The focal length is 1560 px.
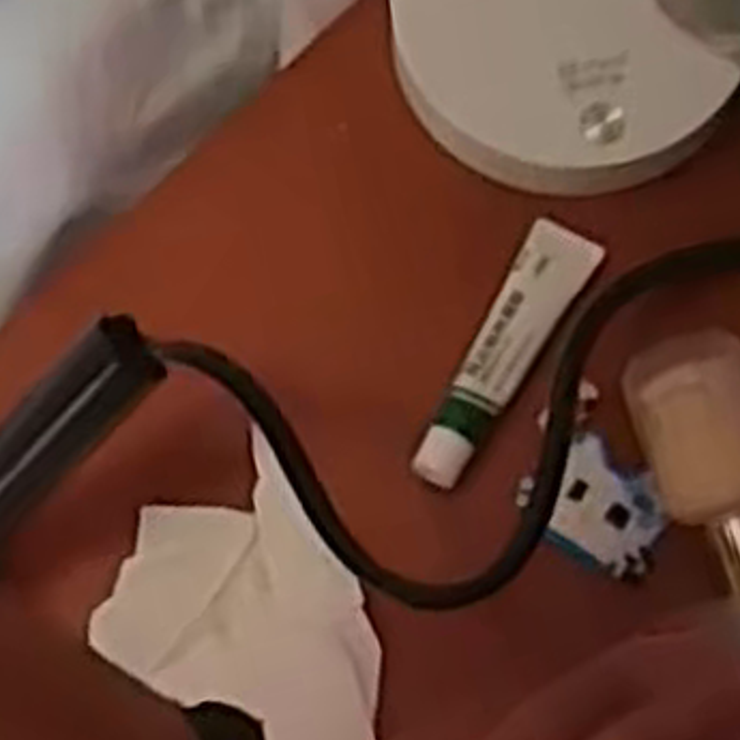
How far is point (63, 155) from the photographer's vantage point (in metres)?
0.68

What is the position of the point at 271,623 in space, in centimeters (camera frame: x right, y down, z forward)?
(-3.6, 9.2, 56.7)

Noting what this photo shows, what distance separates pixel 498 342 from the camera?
58.3 centimetres

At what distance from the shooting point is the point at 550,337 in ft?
1.93

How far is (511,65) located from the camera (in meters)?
0.61

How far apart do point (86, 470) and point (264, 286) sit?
0.10 metres

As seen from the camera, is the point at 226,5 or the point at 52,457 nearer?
the point at 52,457

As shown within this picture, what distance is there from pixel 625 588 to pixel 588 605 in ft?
0.05

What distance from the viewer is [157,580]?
1.886ft

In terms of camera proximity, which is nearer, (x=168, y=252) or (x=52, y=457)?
(x=52, y=457)

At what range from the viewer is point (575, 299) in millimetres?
592

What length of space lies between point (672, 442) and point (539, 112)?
0.459 feet

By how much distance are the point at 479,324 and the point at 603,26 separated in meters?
0.12

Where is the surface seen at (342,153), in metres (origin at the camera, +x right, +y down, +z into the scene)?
(-0.011, -0.086, 0.620)

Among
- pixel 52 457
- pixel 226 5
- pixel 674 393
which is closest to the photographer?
pixel 52 457

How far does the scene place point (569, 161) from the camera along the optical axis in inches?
23.58

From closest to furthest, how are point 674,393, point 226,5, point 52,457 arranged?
point 52,457, point 674,393, point 226,5

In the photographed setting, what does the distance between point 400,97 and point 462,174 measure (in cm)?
4.0

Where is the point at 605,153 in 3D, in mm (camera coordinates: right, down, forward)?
(90, -83, 596)

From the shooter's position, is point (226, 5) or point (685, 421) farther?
point (226, 5)

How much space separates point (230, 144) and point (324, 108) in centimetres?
4.0

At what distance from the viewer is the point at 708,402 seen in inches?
22.04

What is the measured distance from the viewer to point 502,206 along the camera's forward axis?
608mm
